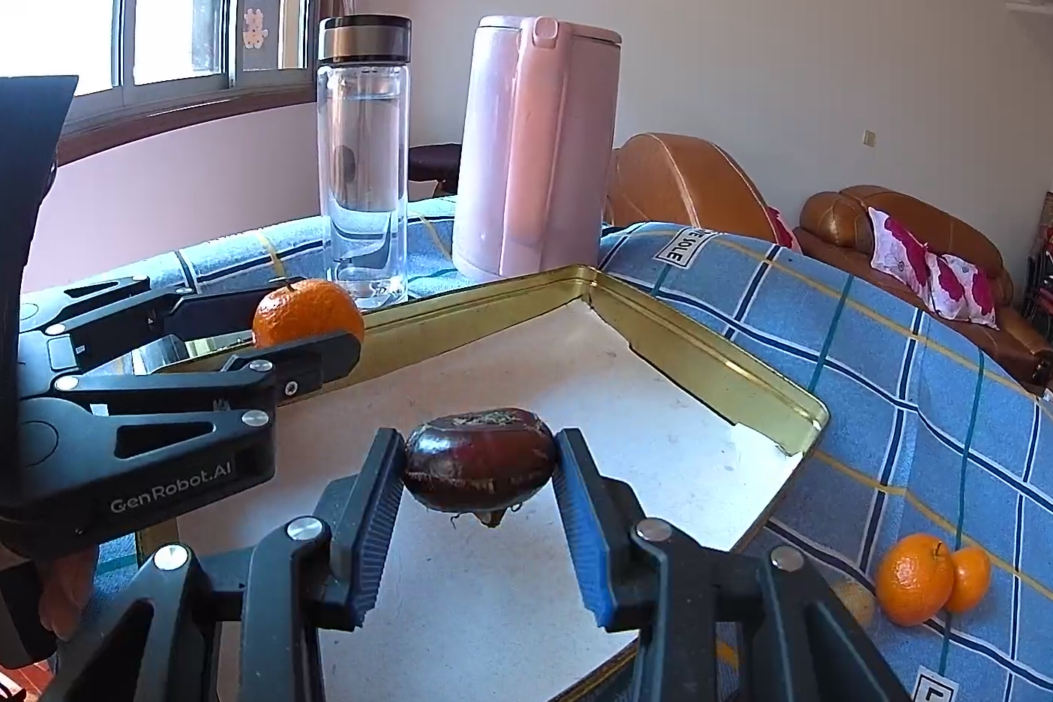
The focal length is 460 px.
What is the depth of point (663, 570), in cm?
6.4
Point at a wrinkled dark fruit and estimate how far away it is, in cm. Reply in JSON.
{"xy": [479, 463], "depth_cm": 10.2}
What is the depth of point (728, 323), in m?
0.321
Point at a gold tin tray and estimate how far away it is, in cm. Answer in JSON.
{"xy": [738, 386], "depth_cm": 22.8}
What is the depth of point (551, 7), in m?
1.907
